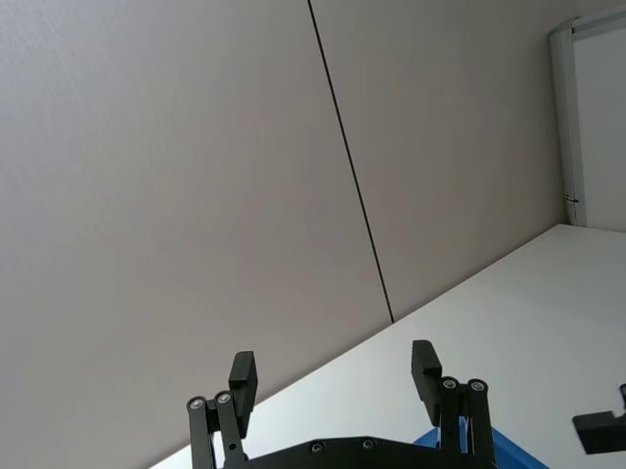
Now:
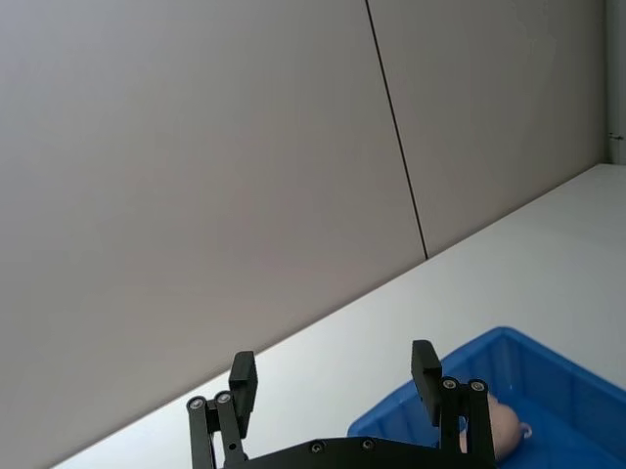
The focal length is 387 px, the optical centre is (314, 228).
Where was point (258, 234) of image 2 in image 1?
[213, 302]
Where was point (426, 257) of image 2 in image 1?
[392, 320]
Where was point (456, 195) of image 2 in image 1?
[420, 258]
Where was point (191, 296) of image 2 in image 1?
[136, 371]
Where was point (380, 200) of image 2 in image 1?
[342, 264]
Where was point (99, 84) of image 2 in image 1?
[43, 149]
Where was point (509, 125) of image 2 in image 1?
[470, 188]
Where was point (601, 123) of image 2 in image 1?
[557, 186]
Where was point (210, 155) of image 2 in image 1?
[163, 221]
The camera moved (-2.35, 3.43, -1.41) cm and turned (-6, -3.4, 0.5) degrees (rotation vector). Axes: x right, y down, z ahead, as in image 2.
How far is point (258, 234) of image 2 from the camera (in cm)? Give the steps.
Same point in image 1: (213, 302)
Lens distortion: small
Without the rotation = (213, 302) rotated by (6, 3.4, -0.5) degrees = (239, 261)
Shift in y = 261 - 234 = 27 px
Pixels from centre = 261 - 228 = 33 px
Depth = (focal length × move down - pixels from centre × move ahead) / shift = (387 × 3.43 - 33 × (-1.41)) / 27 = (1327.41 - (-46.53)) / 27 = 1373.94 / 27 = 50.9 cm
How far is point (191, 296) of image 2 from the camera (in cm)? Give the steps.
Same point in image 1: (136, 371)
Lens distortion: small
Without the rotation = (136, 371) rotated by (6, 3.4, -0.5) degrees = (169, 325)
Shift in y = 325 - 296 = 29 px
Pixels from centre = 325 - 228 = 97 px
Depth = (focal length × move down - pixels from centre × move ahead) / shift = (387 × 3.43 - 97 × (-1.41)) / 29 = (1327.41 - (-136.77)) / 29 = 1464.18 / 29 = 50.5 cm
